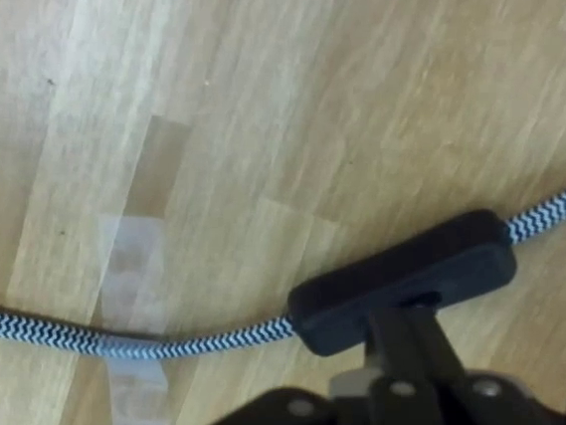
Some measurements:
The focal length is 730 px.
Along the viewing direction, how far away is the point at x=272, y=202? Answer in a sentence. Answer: That's 19.1 centimetres.
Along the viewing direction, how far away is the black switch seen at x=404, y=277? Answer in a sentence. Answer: That's 17.6 centimetres.
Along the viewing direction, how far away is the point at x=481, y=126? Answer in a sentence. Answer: That's 18.1 centimetres.
